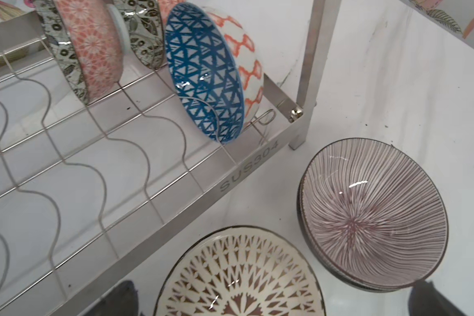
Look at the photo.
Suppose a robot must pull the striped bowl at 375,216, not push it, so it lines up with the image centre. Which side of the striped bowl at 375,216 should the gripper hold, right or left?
Left.
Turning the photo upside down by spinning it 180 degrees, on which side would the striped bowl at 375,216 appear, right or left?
Left.
